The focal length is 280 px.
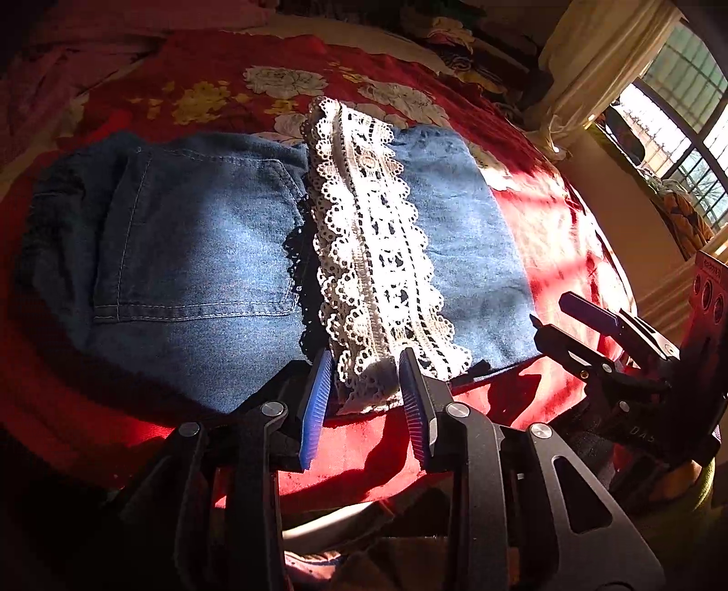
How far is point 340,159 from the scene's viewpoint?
0.162 meters

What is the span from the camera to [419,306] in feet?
0.500

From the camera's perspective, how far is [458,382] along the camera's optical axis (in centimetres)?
14.7

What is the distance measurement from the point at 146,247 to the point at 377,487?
172 mm

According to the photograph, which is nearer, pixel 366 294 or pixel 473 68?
pixel 366 294

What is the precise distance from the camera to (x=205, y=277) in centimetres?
11.3

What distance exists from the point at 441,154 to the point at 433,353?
0.573 ft

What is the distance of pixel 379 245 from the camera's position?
5.87 inches

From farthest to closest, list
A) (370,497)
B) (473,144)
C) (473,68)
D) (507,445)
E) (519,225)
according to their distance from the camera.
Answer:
(473,68) → (473,144) → (519,225) → (370,497) → (507,445)

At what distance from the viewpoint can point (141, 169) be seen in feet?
0.331

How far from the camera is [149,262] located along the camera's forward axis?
0.096 metres

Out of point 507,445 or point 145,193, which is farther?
point 145,193

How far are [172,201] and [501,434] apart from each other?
16.6cm

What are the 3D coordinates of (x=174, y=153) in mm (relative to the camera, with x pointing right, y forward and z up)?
(-107, 120, 78)

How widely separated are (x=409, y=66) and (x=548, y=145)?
112.6 cm

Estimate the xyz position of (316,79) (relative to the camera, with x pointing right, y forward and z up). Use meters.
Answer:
(-0.060, 0.287, 0.275)

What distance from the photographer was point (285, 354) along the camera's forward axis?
122 mm

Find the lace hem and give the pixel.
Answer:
(378, 255)
